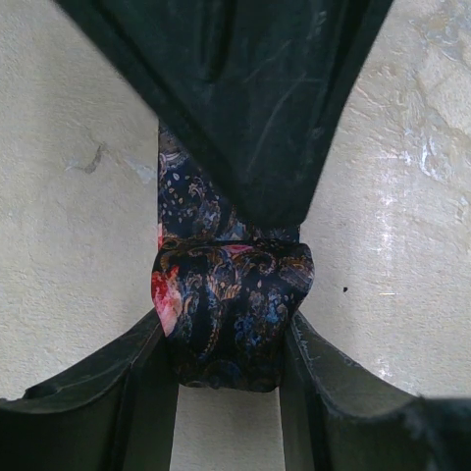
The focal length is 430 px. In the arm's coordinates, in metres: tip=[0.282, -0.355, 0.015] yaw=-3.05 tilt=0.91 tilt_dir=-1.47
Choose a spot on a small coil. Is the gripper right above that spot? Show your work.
Small coil: pixel (231, 307)
Where the gripper would land: (230, 307)
Offset right in the picture ≈ 0.002 m
Offset up in the picture ≈ 0.003 m
Picture right, in the arm's axes = (cos(yaw), sin(yaw)) = (cos(-3.05), sin(-3.05)) = (-0.996, -0.091)
Picture up, in the arm's axes = (-sin(yaw), cos(yaw)) = (0.091, -0.996)
Move = offset right × picture right + offset up × picture up = 0.002 × (-0.996, -0.091) + 0.003 × (0.091, -0.996) = (-0.002, -0.003) m
New position = tip + move = (0.282, -0.355) + (-0.002, -0.003) = (0.280, -0.358) m
Length of the move = √((-0.002)² + (-0.003)²) = 0.004 m
Lined up (within 0.02 m)? 0.004 < 0.02, so yes
